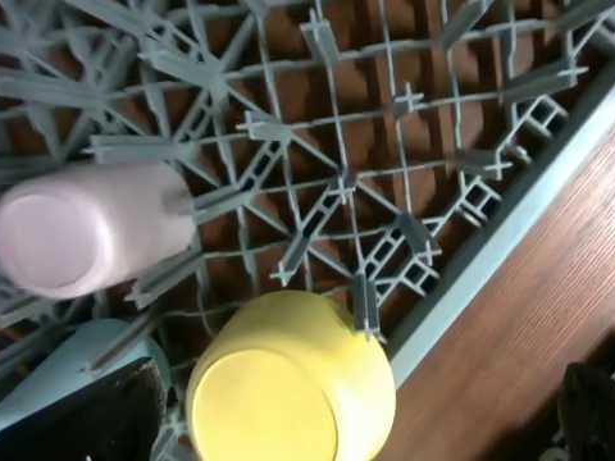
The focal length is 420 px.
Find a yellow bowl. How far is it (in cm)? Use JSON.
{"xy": [292, 392], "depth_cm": 20.3}
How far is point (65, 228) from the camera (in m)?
0.189
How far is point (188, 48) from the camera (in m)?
0.267
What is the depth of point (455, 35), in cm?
23.8
